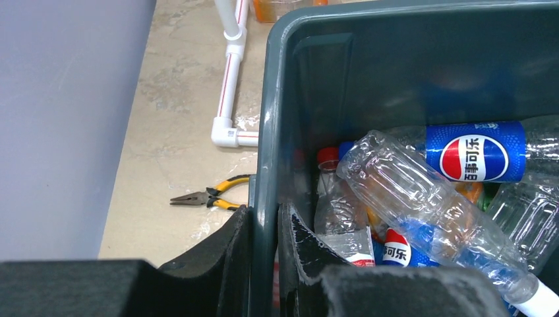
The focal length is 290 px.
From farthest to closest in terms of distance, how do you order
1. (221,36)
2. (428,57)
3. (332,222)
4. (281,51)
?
(221,36)
(332,222)
(428,57)
(281,51)

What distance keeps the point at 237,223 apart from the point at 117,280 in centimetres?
7.8

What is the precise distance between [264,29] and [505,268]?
54.1cm

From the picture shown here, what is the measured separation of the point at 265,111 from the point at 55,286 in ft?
0.398

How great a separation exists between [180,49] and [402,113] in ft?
1.608

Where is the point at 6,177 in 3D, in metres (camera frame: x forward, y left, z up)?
(0.345, 0.338, -0.022)

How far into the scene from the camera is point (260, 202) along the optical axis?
5.17 inches

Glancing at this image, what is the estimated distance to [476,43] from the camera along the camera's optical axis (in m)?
0.170

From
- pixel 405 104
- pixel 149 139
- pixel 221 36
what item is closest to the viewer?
pixel 405 104

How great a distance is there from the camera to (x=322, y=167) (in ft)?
0.973

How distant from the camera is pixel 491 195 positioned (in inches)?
10.45

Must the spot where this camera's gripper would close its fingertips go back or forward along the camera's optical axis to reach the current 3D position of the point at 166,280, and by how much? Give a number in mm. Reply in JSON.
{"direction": "back", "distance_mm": 111}

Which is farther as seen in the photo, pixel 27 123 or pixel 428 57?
pixel 27 123

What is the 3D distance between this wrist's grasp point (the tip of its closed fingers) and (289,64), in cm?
8.2

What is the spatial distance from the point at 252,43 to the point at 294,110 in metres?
0.431

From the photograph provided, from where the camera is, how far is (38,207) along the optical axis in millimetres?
387

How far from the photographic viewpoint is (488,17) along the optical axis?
15.2cm

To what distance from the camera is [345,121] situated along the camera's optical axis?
0.260 metres

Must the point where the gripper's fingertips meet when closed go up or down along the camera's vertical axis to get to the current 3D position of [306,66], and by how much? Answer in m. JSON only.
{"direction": "up", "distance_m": 0.087}

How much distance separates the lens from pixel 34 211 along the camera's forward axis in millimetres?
382

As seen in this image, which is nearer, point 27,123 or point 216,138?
point 27,123

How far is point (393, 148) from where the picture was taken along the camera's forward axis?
0.243m

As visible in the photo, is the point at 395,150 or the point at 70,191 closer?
the point at 395,150

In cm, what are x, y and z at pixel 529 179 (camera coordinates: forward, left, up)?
(24.6, -21.5, -1.8)

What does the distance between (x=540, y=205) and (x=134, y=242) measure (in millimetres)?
544

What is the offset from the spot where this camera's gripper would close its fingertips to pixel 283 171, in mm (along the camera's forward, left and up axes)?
(1, -7, 18)

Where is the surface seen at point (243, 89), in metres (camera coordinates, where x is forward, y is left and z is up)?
(0.541, 0.075, 0.133)
